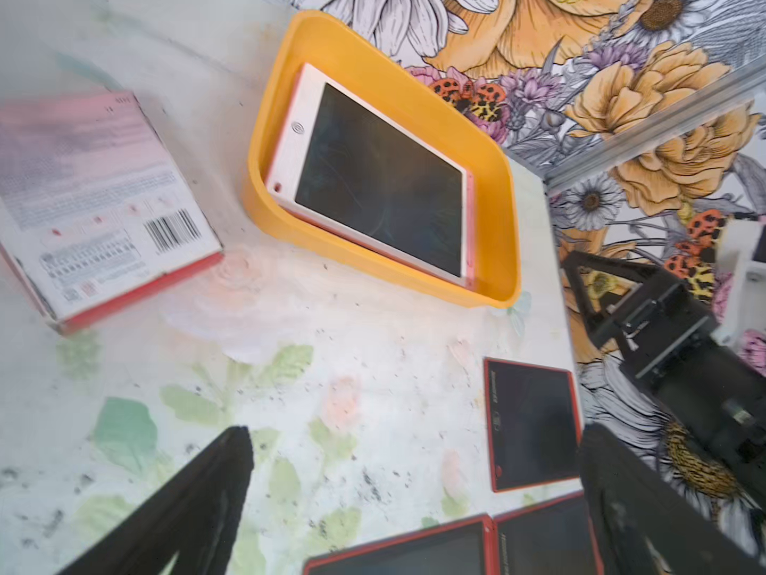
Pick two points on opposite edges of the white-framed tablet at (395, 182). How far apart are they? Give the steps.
True size ≈ 26.7 cm
Edges: (281, 130), (467, 215)
Size in pixels = √((467 − 281)² + (215 − 130)²) = 205 px
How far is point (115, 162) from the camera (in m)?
0.248
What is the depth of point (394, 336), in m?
0.404
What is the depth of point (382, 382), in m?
0.376
